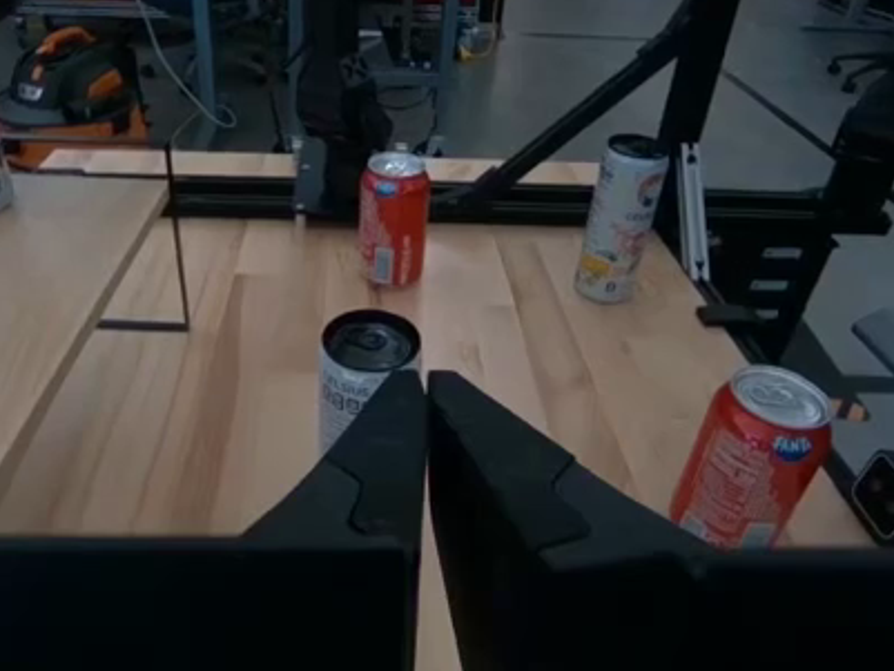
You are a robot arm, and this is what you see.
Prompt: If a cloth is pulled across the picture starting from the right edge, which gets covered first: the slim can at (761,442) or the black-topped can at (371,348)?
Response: The slim can

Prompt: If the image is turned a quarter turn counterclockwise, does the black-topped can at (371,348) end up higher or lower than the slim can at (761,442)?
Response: Lower

